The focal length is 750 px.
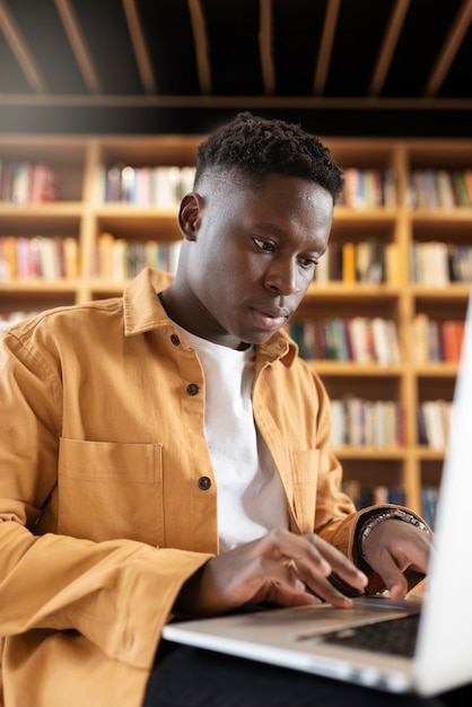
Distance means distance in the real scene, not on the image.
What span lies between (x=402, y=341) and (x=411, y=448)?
49 cm

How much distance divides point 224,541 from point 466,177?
9.64 feet

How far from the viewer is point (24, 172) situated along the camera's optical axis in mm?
3580

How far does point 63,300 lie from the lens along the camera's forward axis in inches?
144

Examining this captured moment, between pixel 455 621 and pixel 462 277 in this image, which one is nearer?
pixel 455 621

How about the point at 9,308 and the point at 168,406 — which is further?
the point at 9,308

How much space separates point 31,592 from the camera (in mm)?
865

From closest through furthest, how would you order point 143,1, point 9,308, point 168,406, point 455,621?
point 455,621 < point 168,406 < point 143,1 < point 9,308

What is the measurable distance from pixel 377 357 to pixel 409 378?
170mm

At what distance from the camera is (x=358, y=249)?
11.3 feet

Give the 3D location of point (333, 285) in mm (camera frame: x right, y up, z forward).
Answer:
(446, 312, 3428)

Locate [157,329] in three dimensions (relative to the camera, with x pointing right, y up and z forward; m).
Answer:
(-0.12, 0.04, 1.15)

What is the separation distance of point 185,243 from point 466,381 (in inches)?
32.3

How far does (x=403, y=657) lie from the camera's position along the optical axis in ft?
1.92

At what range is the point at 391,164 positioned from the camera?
12.0 feet

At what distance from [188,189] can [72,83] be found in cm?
92

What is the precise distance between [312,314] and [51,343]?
8.96ft

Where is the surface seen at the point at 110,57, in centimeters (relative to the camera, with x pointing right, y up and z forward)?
(-60, 141, 358)

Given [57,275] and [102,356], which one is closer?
[102,356]

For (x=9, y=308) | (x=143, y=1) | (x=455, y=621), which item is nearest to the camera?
(x=455, y=621)

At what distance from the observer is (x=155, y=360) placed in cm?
113

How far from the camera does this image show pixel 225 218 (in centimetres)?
116

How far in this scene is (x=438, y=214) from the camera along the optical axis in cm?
349
